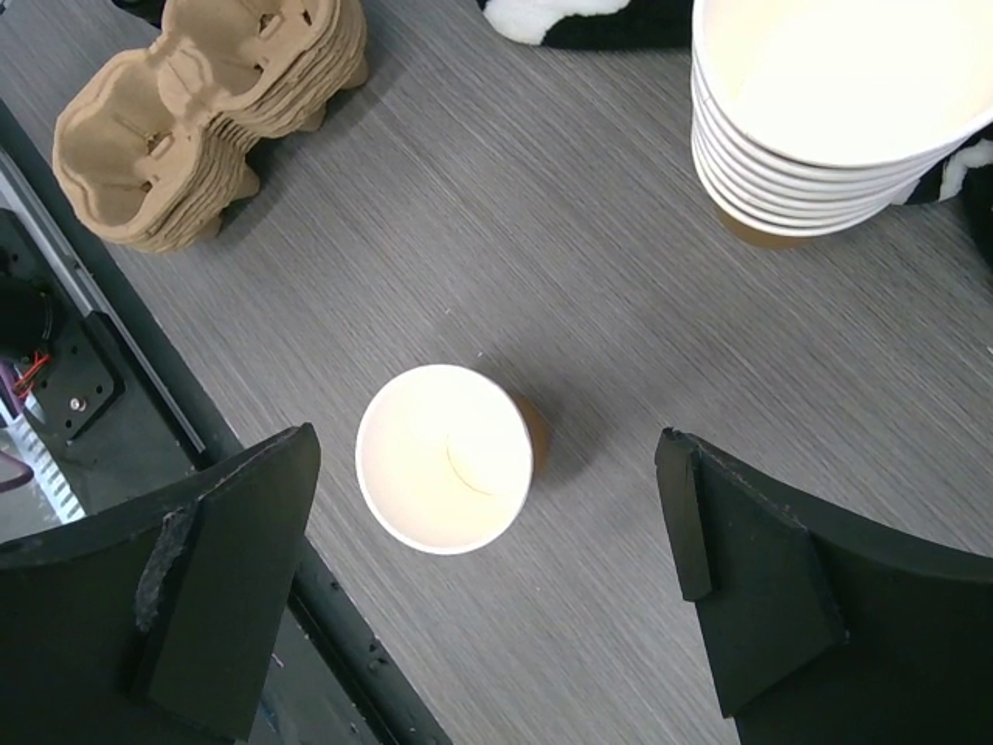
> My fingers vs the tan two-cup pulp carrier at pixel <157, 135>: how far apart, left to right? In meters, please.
0.227 to the left
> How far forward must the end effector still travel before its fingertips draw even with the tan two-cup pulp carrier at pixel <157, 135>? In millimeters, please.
297
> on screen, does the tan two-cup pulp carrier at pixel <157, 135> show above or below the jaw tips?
above
